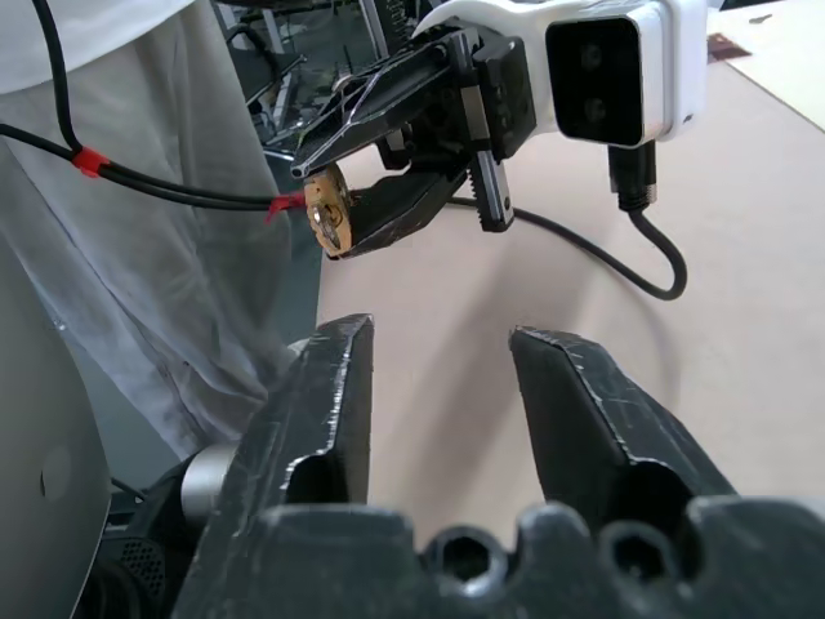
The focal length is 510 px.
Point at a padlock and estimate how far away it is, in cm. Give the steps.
Location: (328, 222)
Opposite edges: (308, 215), (349, 208)
Span in pixels = sqrt((349 - 308)^2 + (215 - 208)^2) = 42 px
Actual span ≈ 1.2 cm
Distance = focal length * actual span / span in pixels = 510 * 1.2 / 42 = 14.6 cm
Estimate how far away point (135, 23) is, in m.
0.513
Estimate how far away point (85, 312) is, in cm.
69.1
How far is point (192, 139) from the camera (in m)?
0.711
